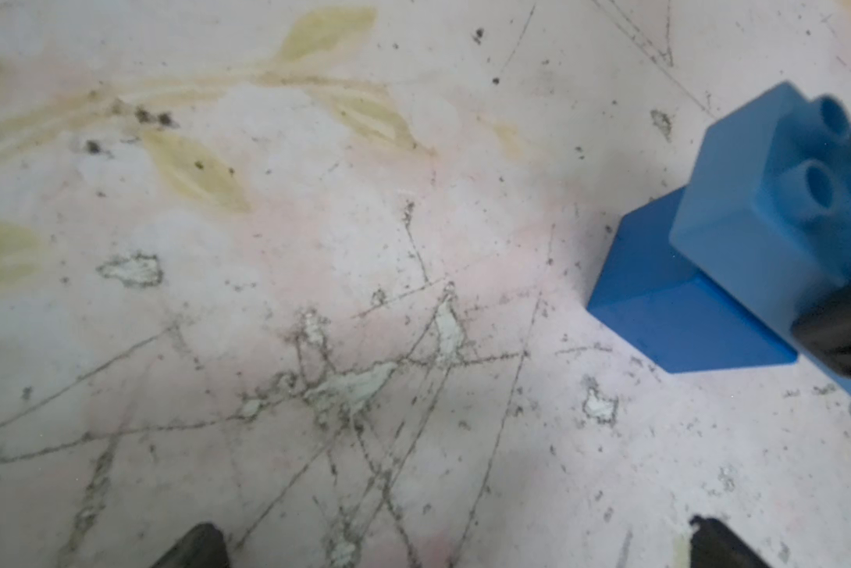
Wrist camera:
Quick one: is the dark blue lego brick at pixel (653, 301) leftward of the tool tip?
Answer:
No.
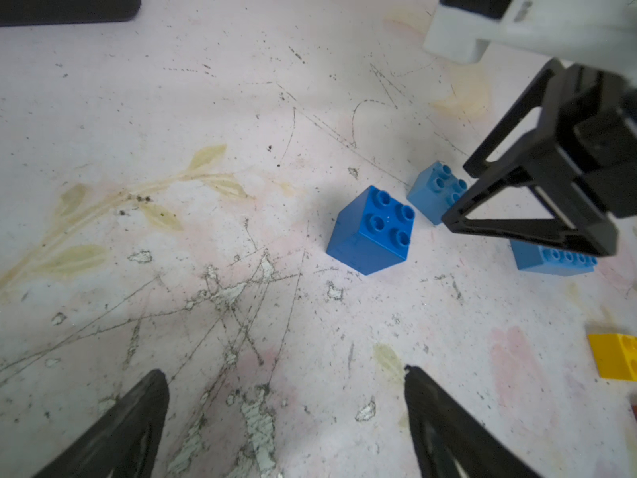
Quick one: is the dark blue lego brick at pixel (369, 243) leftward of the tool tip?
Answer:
No.
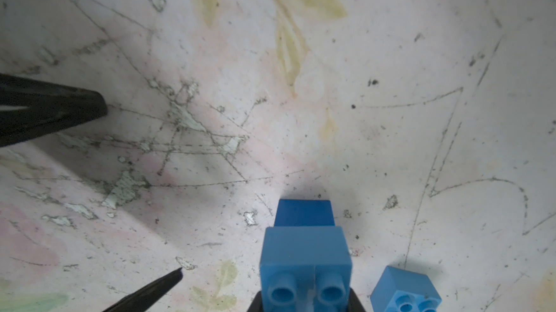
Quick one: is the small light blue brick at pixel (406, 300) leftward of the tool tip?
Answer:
No.
